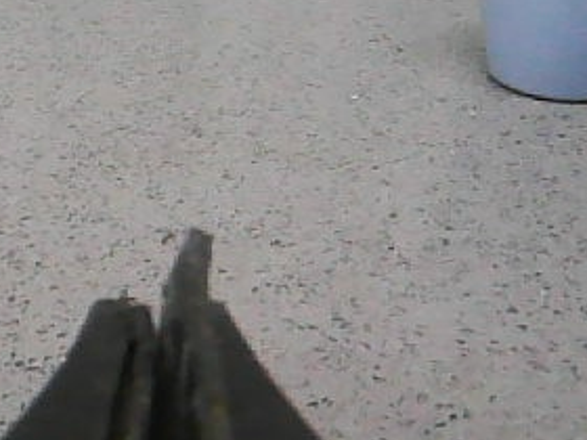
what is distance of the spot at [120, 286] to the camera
Approximately 11.1 in
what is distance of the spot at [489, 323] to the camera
Approximately 10.9 in
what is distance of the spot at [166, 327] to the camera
Approximately 4.7 in
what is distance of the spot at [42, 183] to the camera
Approximately 13.1 in
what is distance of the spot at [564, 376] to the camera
Approximately 10.2 in
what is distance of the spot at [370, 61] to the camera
Approximately 17.5 in
